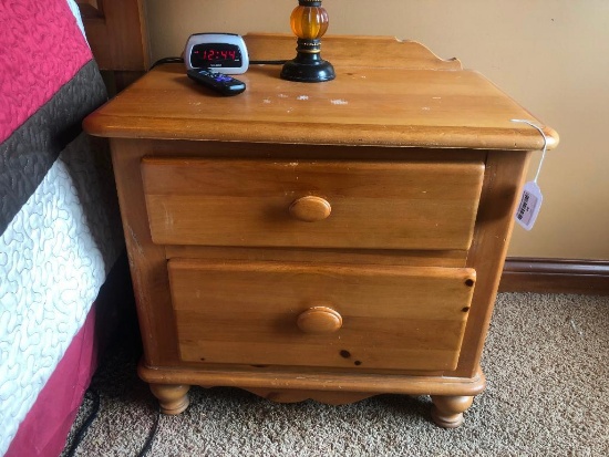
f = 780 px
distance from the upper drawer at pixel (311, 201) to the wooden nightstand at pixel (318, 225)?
43 millimeters
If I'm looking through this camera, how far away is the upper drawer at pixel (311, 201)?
977 millimeters
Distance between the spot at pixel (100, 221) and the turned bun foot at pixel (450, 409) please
585 millimeters
